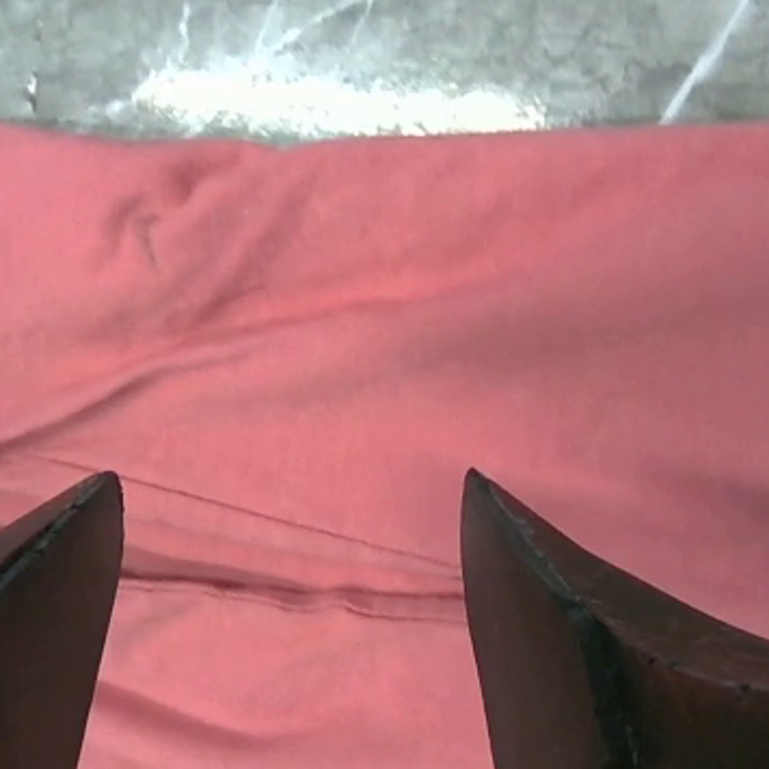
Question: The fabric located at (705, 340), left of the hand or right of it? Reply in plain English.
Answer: Measured against the claw, the fabric located at (705, 340) lies right.

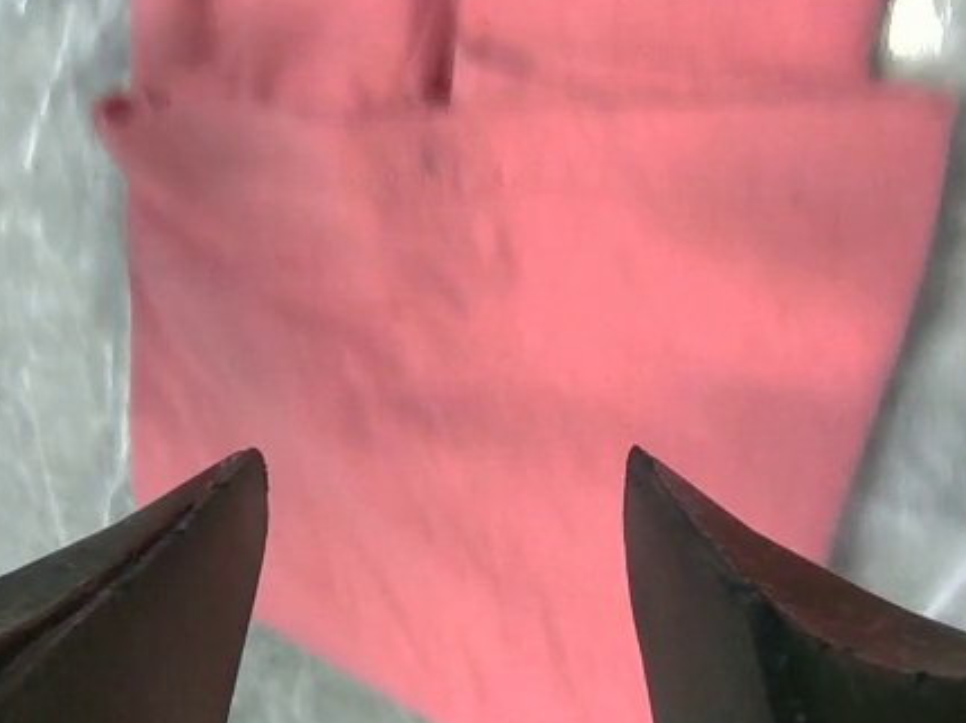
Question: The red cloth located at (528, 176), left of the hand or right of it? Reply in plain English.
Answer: Measured against the claw, the red cloth located at (528, 176) lies right.

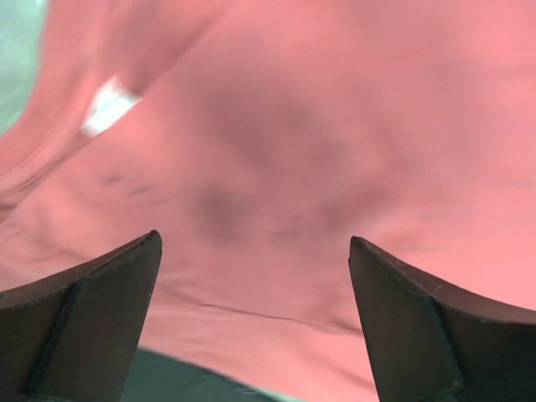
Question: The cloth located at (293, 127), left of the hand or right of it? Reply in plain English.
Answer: Measured against the claw, the cloth located at (293, 127) lies right.

